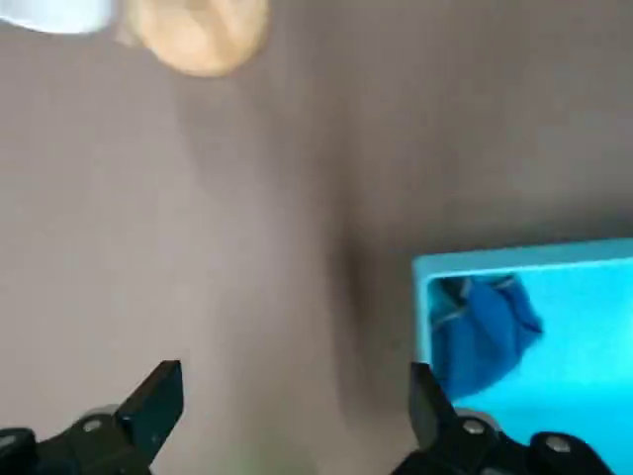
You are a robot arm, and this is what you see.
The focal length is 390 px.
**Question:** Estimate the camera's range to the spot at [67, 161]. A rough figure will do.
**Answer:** About 46 centimetres.

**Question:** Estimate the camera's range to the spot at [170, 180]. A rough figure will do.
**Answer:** About 46 centimetres.

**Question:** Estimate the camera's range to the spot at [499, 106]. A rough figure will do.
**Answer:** About 42 centimetres.

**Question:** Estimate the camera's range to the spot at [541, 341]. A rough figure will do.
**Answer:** About 47 centimetres.

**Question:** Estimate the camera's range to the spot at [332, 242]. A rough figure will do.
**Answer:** About 46 centimetres.

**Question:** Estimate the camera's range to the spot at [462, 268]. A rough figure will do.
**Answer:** About 38 centimetres.

